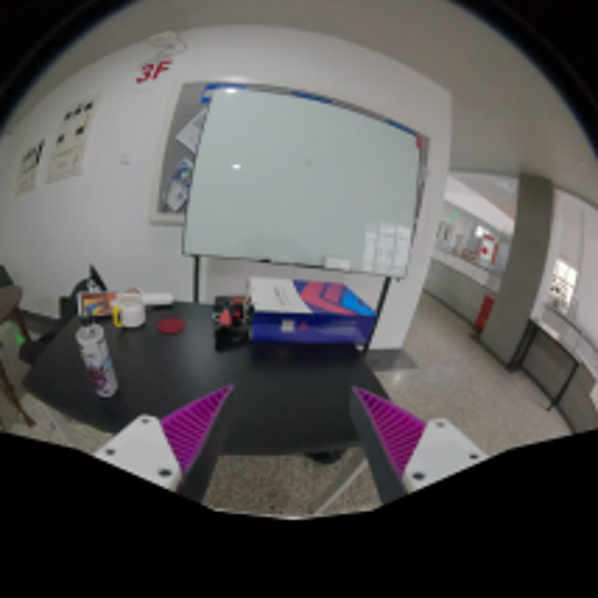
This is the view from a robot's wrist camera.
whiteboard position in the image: x=303, y=177
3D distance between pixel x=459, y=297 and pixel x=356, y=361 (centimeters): 420.8
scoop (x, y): No scoop in this image.
